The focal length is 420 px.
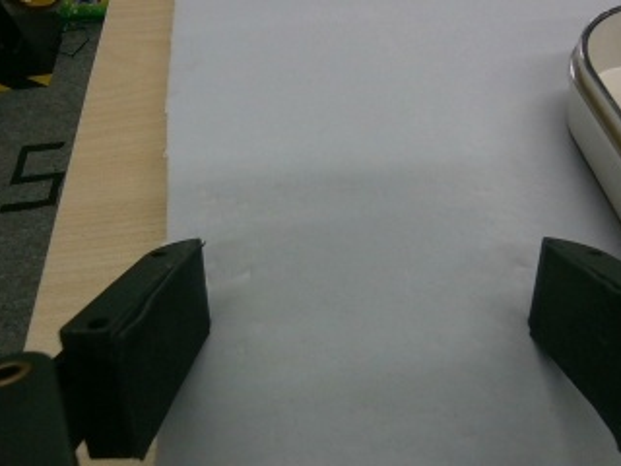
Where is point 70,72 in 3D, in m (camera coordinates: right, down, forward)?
(-0.610, -0.409, 1.112)

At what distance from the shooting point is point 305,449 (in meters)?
0.089

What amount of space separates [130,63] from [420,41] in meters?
0.125

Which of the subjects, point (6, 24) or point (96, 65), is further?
point (6, 24)

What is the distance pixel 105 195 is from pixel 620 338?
0.152 metres

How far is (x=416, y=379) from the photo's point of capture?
0.311ft

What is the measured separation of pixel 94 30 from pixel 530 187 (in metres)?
1.386

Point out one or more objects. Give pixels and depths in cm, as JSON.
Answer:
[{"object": "pale sheet", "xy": [363, 175], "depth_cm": 12.7}]

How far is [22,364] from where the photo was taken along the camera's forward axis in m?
0.060

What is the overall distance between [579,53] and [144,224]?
0.143m

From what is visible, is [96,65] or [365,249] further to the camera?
[96,65]

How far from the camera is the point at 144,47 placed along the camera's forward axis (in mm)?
196

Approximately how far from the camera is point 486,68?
150 mm

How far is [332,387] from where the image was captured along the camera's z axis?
0.095 meters

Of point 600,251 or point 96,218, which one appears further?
point 96,218

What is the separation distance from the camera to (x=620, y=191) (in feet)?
0.348

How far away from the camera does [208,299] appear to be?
4.33 inches

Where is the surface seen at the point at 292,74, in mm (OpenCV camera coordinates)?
(-6, -58, 154)
